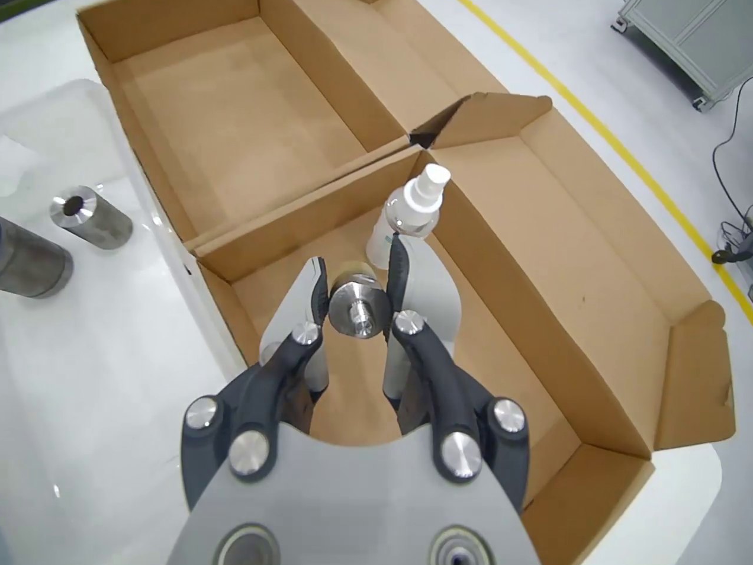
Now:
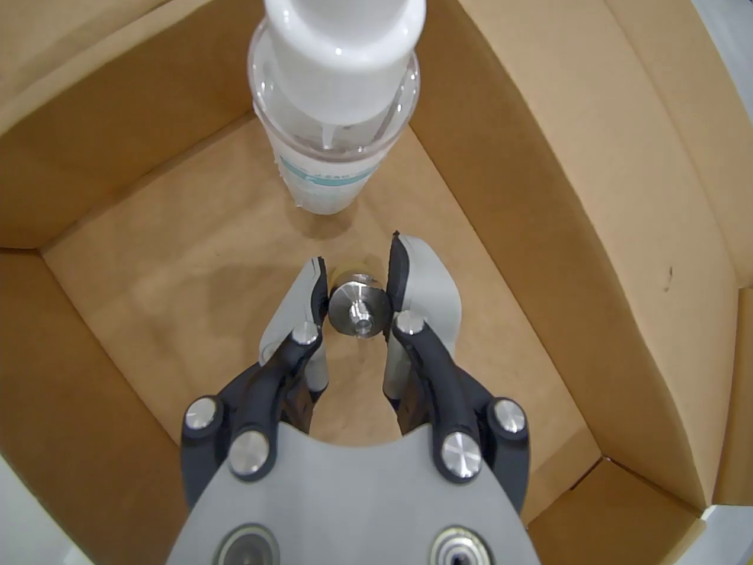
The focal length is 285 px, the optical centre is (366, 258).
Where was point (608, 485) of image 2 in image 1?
[585, 462]
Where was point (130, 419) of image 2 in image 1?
hidden
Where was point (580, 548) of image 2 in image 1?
[569, 504]
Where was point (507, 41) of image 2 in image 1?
[474, 191]
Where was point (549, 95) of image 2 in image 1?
[495, 212]
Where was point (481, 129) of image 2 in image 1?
[466, 228]
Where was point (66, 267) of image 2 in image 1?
[244, 293]
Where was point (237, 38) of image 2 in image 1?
[358, 190]
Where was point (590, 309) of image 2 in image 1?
[535, 317]
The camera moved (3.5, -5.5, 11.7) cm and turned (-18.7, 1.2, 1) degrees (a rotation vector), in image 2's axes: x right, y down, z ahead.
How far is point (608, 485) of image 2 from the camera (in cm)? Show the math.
Match in image 1: (585, 462)
Lens distortion: too large to triangulate
Depth by eye ≈ 16.7 cm
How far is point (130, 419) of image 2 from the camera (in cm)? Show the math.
Match in image 1: hidden, so can't triangulate
Depth by eye ≈ 12.9 cm
